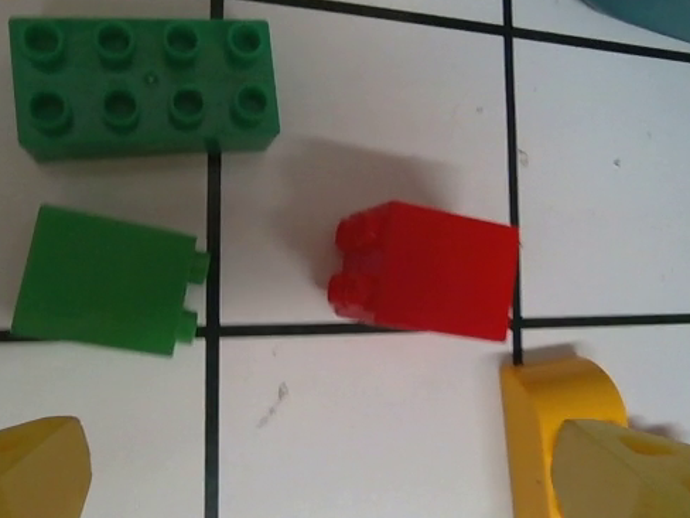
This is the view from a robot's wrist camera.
For the small green lego at pixel (x=106, y=279) and the long green lego at pixel (x=142, y=87), the object closer to the fingertips of the gripper is the small green lego.
Direction to move the gripper sideways, toward the red lego at pixel (x=429, y=271): right.
For the long green lego at pixel (x=142, y=87) versus the red lego at pixel (x=429, y=271) in the camera frame, the vertical direction is up.
